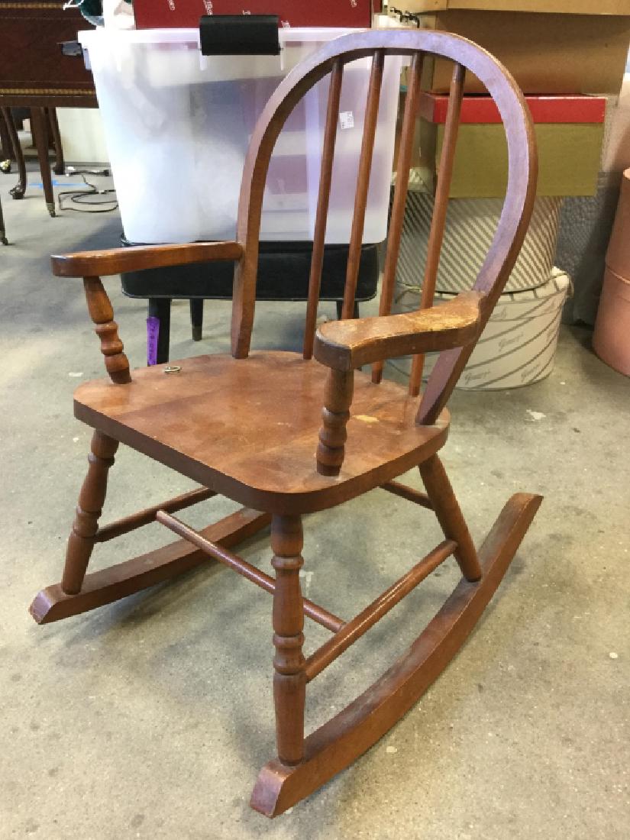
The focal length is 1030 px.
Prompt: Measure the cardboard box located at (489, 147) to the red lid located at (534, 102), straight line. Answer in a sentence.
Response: The vector from the cardboard box located at (489, 147) to the red lid located at (534, 102) has a length of 10 cm.

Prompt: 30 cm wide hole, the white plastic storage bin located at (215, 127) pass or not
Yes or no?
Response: no

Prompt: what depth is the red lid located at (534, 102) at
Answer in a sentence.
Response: From the viewpoint of this photo, the red lid located at (534, 102) is 166 cm away.

